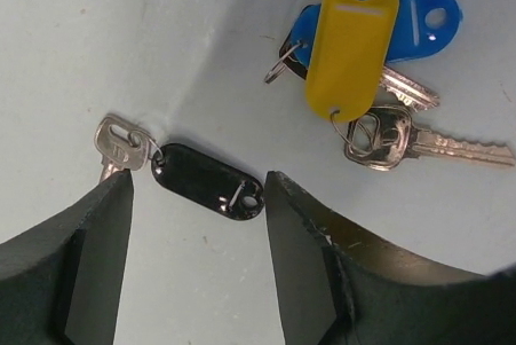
(1) Relative to my fingertips, how far to the side is the yellow-headed key near (360,4)?
Solution: right 2 inches
(2) Identify whether the silver key near (124,150) is left or right of the gripper in the image.
Solution: left
